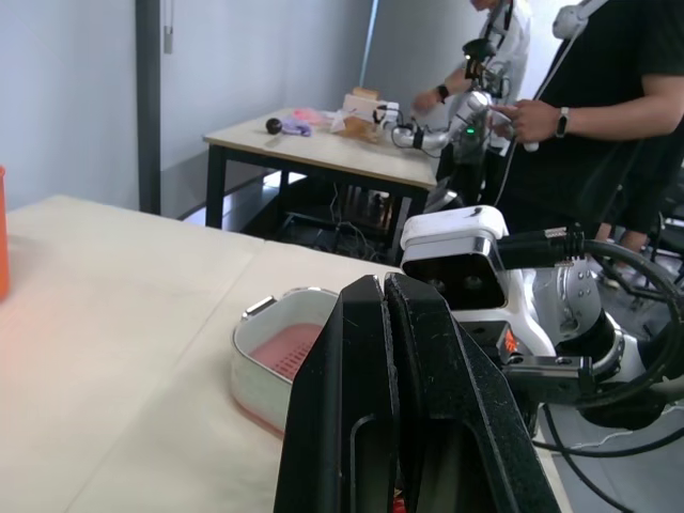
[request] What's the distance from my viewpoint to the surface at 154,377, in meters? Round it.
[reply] 0.41 meters.
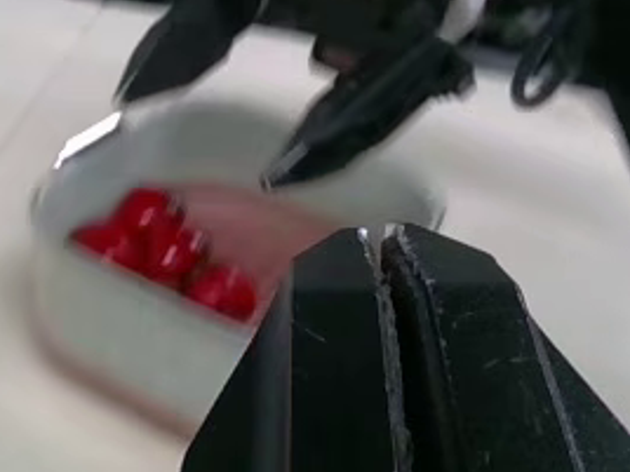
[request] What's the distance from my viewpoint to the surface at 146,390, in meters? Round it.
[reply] 0.35 meters.
